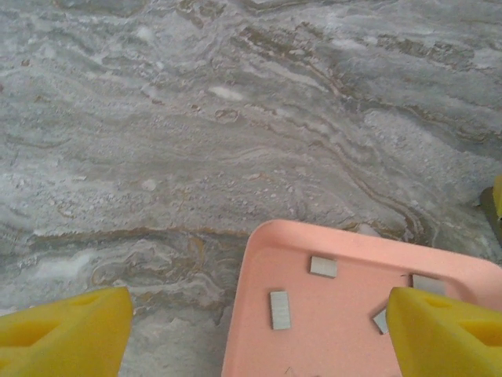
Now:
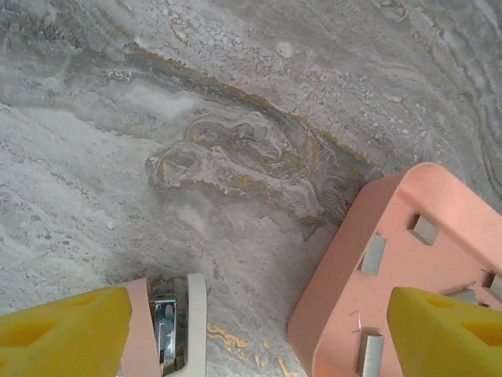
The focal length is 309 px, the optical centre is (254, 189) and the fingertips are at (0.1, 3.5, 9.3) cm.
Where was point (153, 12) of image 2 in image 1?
[43, 207]
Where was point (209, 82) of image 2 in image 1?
[97, 236]
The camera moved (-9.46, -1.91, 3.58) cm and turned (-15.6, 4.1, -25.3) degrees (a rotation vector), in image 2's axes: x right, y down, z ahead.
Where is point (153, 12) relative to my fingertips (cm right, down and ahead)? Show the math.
In image 1: (43, 207)
Lens distortion: small
With the camera's turn undone = (43, 207) rotated by (15.6, -4.1, 25.3) degrees = (28, 13)
Shift in x = 28 - 153 = -125 px
Pixels from centre = 28 - 254 = -226 px
Depth = (focal length · move right - pixels from centre · move ahead) / shift = (309 · (-9.46) - (-226) · 3.58) / (-125) = (-2923.14 - (-809.08)) / (-125) = -2114.06 / (-125) = 16.9 cm
Right of the camera = (x - centre x) · depth / focal length = (153 - 254) · 16.9 / 309 = -5.5 cm
Down from the camera = (y - centre y) · depth / focal length = (12 - 189) · 16.9 / 309 = -9.7 cm
From the fingertips = (right, down, depth) - fingertips = (-5.5, -9.7, 16.9) - (0.1, 3.5, 9.3) = (-5.6, -13.2, 7.6) cm
Between the fingers? no
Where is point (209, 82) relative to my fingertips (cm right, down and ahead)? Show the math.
In image 1: (97, 236)
Lens distortion: small
With the camera's turn undone = (97, 236) rotated by (15.6, -4.1, 25.3) degrees = (77, 72)
Shift in x = 77 - 209 = -132 px
Pixels from centre = 77 - 254 = -177 px
Depth = (focal length · move right - pixels from centre · move ahead) / shift = (309 · (-9.46) - (-177) · 3.58) / (-132) = (-2923.14 - (-633.66)) / (-132) = -2289.48 / (-132) = 17.3 cm
Right of the camera = (x - centre x) · depth / focal length = (209 - 254) · 17.3 / 309 = -2.5 cm
Down from the camera = (y - centre y) · depth / focal length = (82 - 189) · 17.3 / 309 = -6.0 cm
From the fingertips = (right, down, depth) - fingertips = (-2.5, -6.0, 17.3) - (0.1, 3.5, 9.3) = (-2.6, -9.5, 8.0) cm
Between the fingers? no
